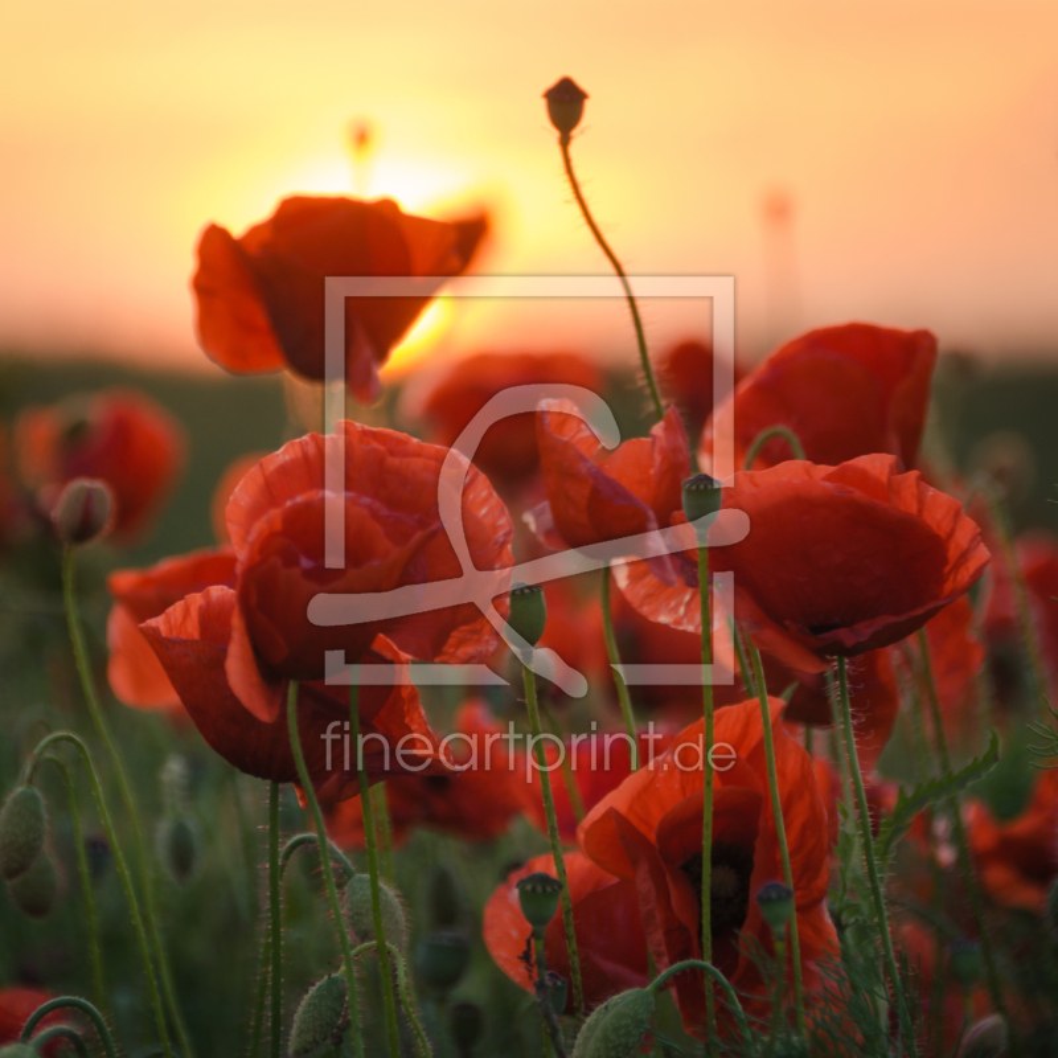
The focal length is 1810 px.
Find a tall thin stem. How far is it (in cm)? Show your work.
Position in the image: (782, 839)
Edges: (753, 643), (806, 1034)
Size in the image = √((806 - 753)² + (1034 - 643)²) = 395 px
True size ≈ 7.8 cm
Depth = focal length × true size / size in the image = 1810 × 7.8 / 395 = 35.7 cm
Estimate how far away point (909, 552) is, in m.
0.374
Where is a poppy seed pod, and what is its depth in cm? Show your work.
Position in the image: (366, 911)
Edges: (349, 878), (404, 948)
Size in the image = √((404 - 349)² + (948 - 878)²) = 89 px
True size ≈ 1.9 cm
Depth = focal length × true size / size in the image = 1810 × 1.9 / 89 = 38.6 cm
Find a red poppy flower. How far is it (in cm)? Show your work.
Position in the image: (827, 561)
Edges: (623, 590), (980, 534)
Size in the image = √((980 - 623)² + (590 - 534)²) = 361 px
True size ≈ 7.5 cm
Depth = focal length × true size / size in the image = 1810 × 7.5 / 361 = 37.6 cm
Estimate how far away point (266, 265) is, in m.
0.499
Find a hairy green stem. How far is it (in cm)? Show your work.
Position in the image: (553, 839)
Edges: (524, 664), (582, 1018)
Size in the image = √((582 - 524)² + (1018 - 664)²) = 359 px
True size ≈ 7.5 cm
Depth = focal length × true size / size in the image = 1810 × 7.5 / 359 = 37.8 cm
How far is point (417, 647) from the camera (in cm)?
37.6
